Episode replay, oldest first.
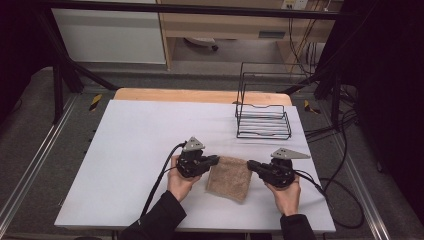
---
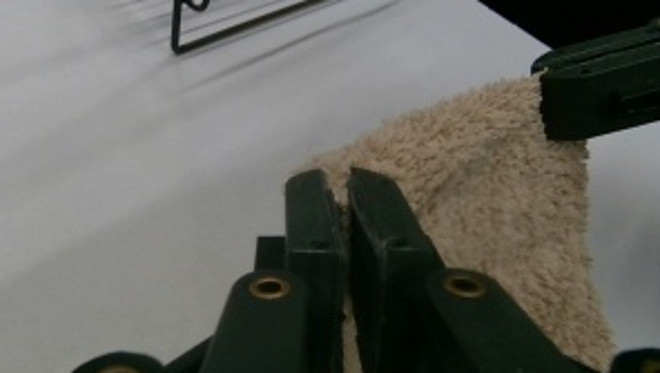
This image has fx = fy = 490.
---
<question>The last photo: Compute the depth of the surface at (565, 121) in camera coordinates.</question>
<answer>I'd say 6.4 inches.</answer>
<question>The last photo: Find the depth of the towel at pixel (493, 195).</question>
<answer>Close to 6.6 inches.</answer>
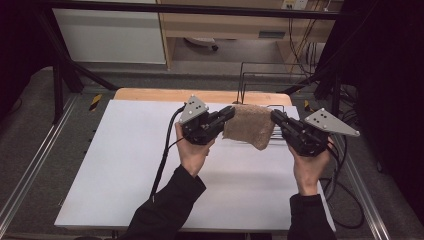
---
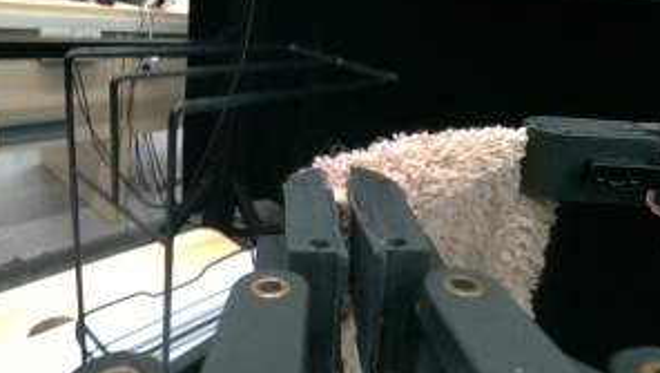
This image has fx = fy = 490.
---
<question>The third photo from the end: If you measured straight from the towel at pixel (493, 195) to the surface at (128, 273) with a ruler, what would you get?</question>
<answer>Best guess: 5.2 inches.</answer>
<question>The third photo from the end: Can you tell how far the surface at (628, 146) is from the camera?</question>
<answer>Estimated at 13.4 inches.</answer>
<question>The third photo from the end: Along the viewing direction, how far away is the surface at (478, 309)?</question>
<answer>About 2.6 inches from the camera.</answer>
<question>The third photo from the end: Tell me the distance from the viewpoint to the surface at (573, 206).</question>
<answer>The camera is 6.8 inches from the surface at (573, 206).</answer>
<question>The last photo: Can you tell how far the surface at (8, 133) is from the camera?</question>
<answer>About 50.2 inches from the camera.</answer>
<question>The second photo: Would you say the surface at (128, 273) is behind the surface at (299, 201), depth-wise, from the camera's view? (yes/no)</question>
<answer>yes</answer>
